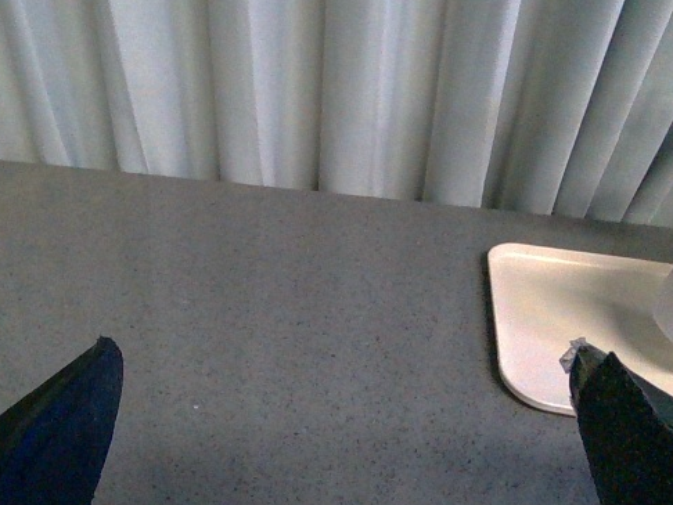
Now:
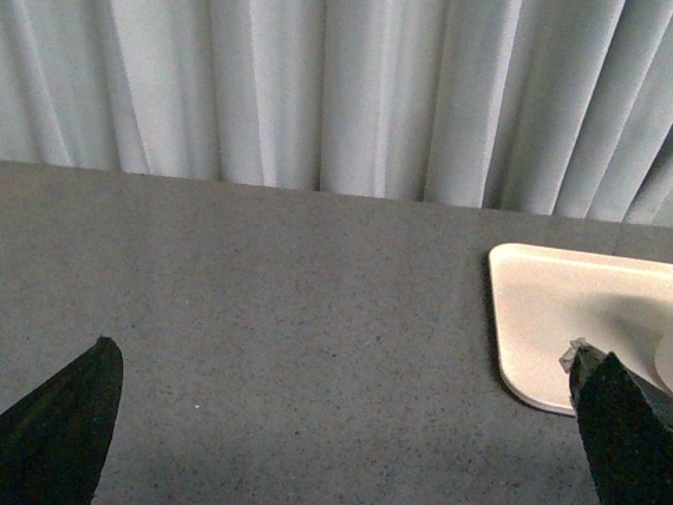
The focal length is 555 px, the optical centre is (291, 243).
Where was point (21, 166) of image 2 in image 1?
[19, 166]
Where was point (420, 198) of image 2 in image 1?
[418, 198]
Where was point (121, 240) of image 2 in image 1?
[119, 240]
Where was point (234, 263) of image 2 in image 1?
[233, 263]
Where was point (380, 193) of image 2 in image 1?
[378, 192]
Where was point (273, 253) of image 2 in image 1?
[272, 253]
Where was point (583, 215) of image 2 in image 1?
[582, 214]
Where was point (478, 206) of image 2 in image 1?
[477, 206]
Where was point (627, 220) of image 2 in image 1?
[627, 220]
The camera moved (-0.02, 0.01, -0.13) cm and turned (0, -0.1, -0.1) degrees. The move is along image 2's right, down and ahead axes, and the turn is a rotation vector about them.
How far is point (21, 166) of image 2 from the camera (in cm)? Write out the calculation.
Same point in image 1: (19, 166)
Lens distortion: small
Corrected for the turn = (19, 166) rotated by (0, 0.1, 0.1) degrees = (20, 166)
Shift in x = 20 - 21 = -1 px, too small to triangulate
Estimated depth ≈ 77.8 cm
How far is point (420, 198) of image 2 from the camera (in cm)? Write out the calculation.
Same point in image 1: (418, 198)
Lens distortion: small
Corrected for the turn = (418, 198) rotated by (0, 0.1, 0.1) degrees = (419, 198)
Shift in x = 419 - 420 = -1 px, too small to triangulate
Estimated depth ≈ 72.2 cm
